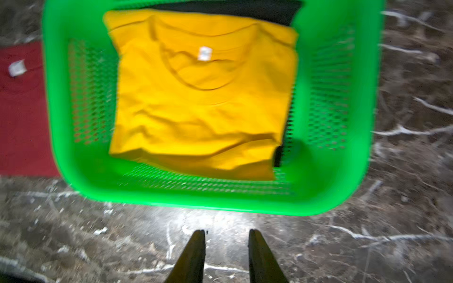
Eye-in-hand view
- the golden yellow folded t-shirt @ (201, 105) ahead of fingertips along the approach axis: 16 centimetres
- left/right shift for the golden yellow folded t-shirt @ (201, 105): 3 centimetres left
- up/down move to align with the golden yellow folded t-shirt @ (201, 105) (tool frame): 3 centimetres up
